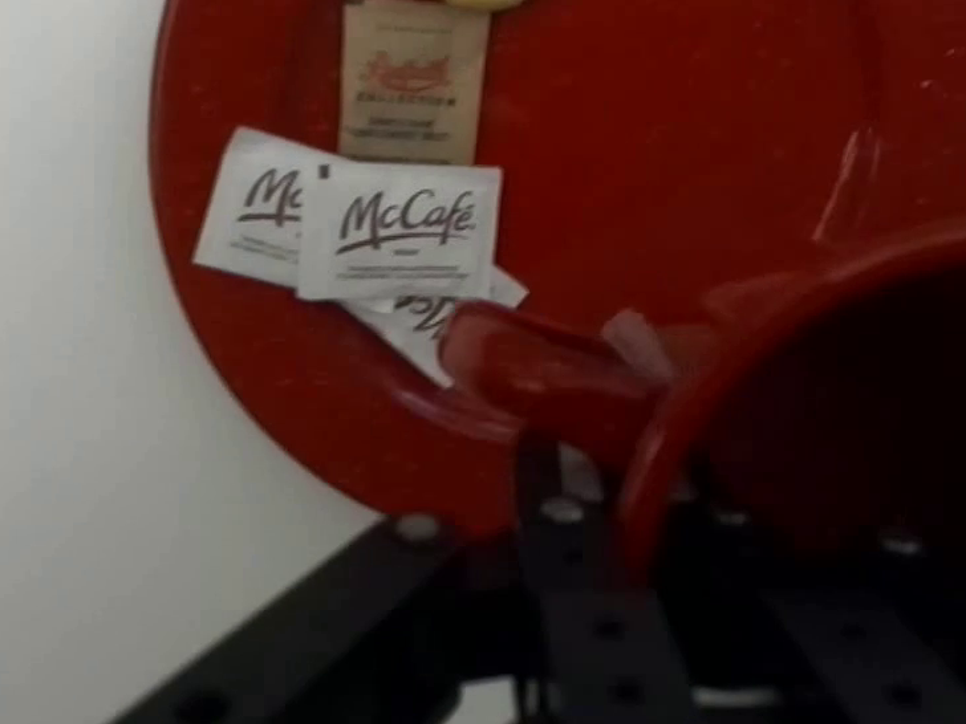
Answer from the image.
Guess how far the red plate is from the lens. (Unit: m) about 0.307 m
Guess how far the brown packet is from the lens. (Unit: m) about 0.291 m
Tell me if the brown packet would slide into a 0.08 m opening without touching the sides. yes
